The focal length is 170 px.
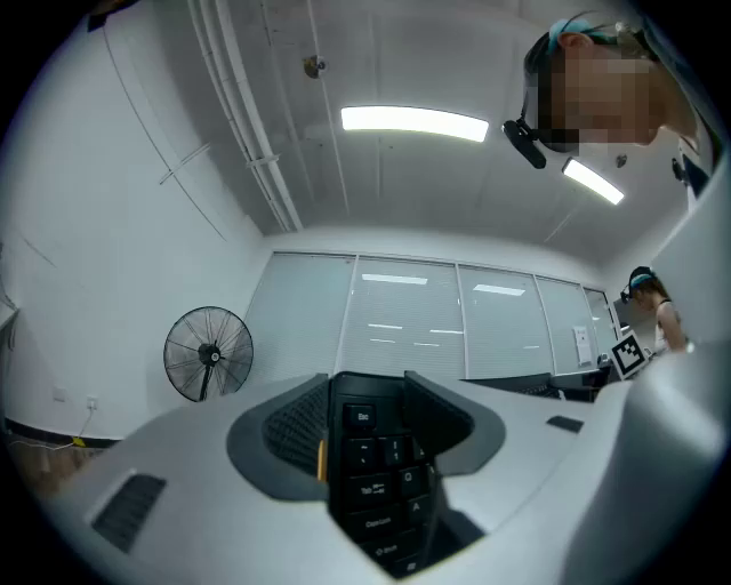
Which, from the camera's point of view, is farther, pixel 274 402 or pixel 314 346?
pixel 314 346

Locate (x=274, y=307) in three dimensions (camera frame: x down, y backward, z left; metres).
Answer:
(0.102, -1.053, 0.611)

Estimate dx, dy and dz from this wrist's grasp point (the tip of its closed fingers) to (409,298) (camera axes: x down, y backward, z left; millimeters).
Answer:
(-17, -879, -236)

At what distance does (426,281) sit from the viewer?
1020 mm

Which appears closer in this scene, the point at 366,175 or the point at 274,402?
the point at 274,402

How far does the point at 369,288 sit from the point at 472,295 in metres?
0.636

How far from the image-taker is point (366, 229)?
4.030ft

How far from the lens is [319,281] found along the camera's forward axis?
1.085 m

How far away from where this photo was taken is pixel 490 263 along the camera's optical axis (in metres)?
1.045

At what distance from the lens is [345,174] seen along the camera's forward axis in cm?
126.4

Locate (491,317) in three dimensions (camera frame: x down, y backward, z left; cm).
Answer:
(14.8, -90.3, -74.5)

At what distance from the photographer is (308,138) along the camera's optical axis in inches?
40.41

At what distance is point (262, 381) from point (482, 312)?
138.3 cm

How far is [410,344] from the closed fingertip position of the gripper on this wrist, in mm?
847

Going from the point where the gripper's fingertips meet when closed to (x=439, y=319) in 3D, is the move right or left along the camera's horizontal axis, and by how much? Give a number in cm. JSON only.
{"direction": "right", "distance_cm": 39.6}

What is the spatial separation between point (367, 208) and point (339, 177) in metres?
0.367

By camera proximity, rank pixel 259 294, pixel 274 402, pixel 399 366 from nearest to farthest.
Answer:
pixel 274 402 < pixel 399 366 < pixel 259 294

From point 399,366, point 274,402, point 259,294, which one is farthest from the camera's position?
point 259,294

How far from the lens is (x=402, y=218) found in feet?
4.136

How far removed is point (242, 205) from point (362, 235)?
911 mm

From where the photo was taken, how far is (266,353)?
942 millimetres

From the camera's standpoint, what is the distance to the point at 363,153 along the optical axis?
1.108 meters

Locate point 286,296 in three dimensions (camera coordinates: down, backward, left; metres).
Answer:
(0.026, -1.075, 0.537)

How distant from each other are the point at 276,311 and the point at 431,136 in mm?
1612

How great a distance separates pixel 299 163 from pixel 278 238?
2.174 ft

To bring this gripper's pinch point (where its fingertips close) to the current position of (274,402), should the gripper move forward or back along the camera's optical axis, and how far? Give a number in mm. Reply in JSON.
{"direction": "back", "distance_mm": 57}
